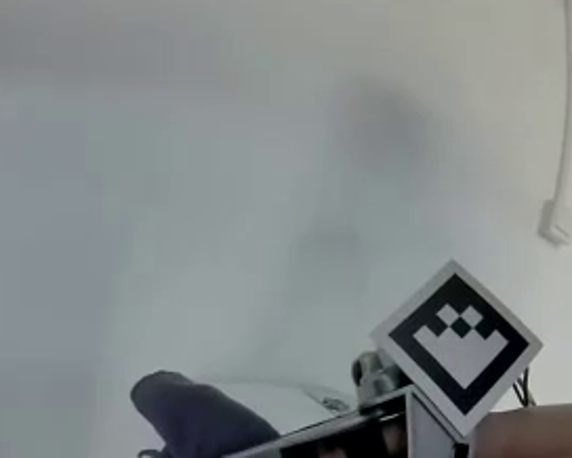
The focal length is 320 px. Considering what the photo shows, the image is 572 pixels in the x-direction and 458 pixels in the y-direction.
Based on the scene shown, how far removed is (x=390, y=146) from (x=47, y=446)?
3.807 feet

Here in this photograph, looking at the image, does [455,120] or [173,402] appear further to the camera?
[455,120]

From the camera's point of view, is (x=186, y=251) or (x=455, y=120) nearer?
(x=186, y=251)

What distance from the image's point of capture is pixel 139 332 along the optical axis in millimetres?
633

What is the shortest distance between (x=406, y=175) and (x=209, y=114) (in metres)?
0.437

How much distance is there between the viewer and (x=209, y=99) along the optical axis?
2.298ft

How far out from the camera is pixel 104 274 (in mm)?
640

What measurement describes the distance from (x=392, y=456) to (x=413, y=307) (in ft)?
0.242

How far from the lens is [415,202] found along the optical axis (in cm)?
72.4

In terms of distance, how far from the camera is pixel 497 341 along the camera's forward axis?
0.135m

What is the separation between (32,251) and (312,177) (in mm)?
666

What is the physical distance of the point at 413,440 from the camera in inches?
4.61

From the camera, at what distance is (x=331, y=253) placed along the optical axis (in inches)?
27.24

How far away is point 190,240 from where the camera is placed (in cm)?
66.6

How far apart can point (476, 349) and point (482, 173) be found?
746 mm

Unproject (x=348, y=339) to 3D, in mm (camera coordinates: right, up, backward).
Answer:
(143, -235, -678)

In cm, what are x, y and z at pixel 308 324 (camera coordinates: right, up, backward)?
(5.2, -20.2, -67.2)

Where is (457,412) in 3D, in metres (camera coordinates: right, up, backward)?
(0.078, -0.072, -0.117)

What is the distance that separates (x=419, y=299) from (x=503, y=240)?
0.748 m

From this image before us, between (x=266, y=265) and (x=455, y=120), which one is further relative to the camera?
(x=455, y=120)

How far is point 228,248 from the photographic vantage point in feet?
2.202
